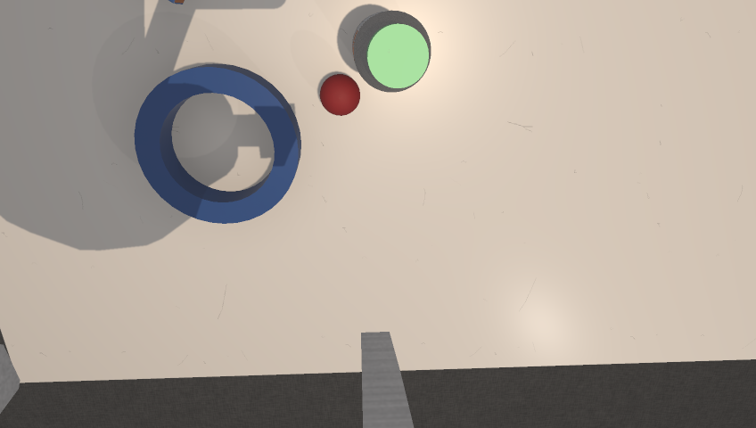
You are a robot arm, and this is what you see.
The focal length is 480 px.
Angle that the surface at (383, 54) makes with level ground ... 0 deg
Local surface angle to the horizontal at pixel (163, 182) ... 0 deg
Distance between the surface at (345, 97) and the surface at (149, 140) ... 0.134 m
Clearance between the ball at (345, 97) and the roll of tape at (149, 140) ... 0.023 m
